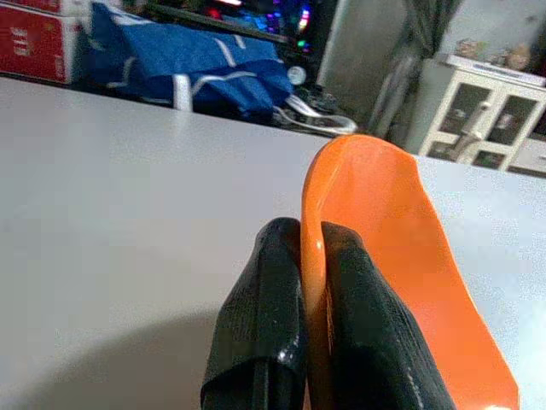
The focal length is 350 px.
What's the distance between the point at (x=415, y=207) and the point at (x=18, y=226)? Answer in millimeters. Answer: 275 mm.
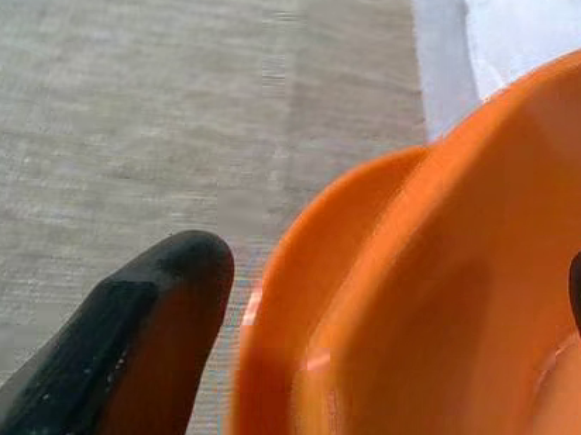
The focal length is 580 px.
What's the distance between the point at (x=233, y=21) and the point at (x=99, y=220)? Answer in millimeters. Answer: 84 mm.
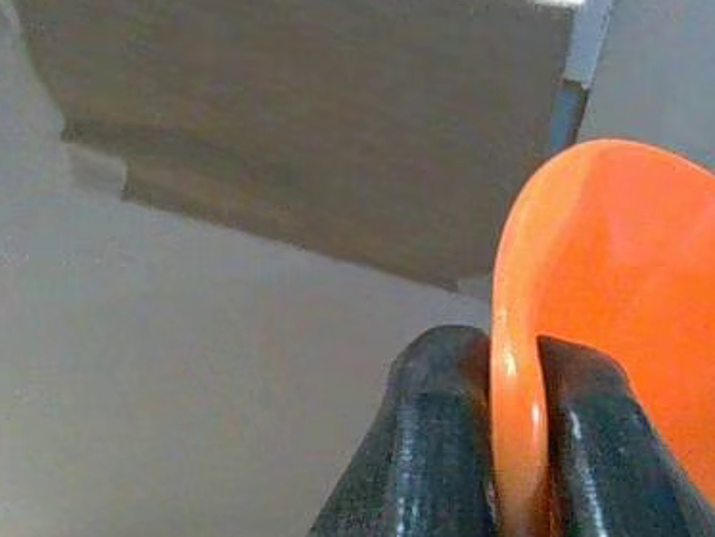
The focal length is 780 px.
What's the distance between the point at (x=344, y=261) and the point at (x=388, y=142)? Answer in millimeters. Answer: 99 mm.
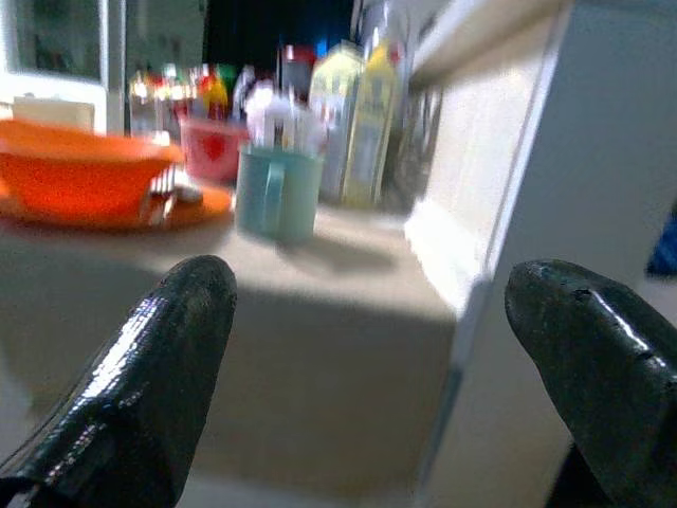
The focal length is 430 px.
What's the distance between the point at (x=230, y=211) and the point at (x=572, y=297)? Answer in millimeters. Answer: 439 mm.
